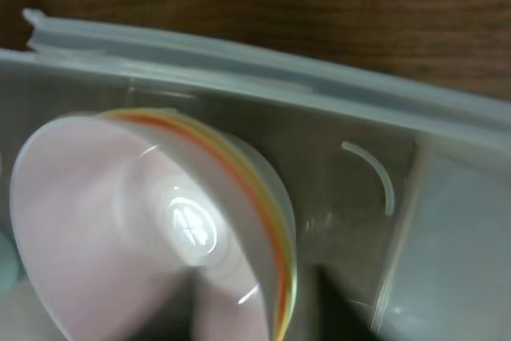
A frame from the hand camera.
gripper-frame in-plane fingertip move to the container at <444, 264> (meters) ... right: 0.088; down: 0.025
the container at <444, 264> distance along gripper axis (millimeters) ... 36
